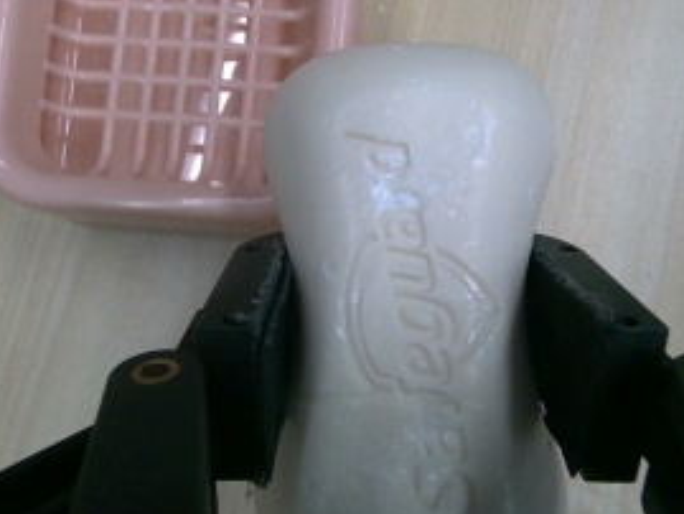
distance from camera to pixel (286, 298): 8 cm
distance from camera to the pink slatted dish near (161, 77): 14 cm
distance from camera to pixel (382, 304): 7 cm
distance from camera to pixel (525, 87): 8 cm
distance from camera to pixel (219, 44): 14 cm
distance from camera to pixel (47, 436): 15 cm
